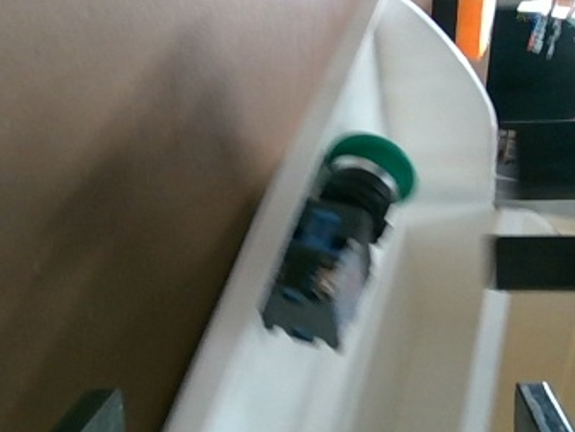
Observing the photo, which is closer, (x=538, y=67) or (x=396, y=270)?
(x=396, y=270)

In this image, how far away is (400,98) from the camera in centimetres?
37.0

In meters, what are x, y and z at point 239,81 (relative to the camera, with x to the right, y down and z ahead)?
(-0.026, -0.074, 0.364)

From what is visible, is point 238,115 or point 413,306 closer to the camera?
point 238,115

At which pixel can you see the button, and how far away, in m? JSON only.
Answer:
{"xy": [335, 245], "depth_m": 0.264}

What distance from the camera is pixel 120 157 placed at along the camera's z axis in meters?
0.282

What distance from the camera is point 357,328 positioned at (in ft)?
1.235

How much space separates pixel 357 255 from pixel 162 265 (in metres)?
0.105

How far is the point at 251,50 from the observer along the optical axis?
370 millimetres

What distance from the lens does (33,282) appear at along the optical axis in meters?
0.251

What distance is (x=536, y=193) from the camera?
0.779 feet

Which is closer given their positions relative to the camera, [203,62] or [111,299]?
[111,299]

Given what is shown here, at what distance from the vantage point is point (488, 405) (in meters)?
0.330

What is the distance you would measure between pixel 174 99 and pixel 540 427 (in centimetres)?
22.9

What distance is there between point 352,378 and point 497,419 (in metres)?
0.080

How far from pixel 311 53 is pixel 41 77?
25.2 centimetres

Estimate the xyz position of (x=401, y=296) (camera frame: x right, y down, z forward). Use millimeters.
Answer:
(70, 49, 405)

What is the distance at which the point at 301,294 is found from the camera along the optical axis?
0.258 meters
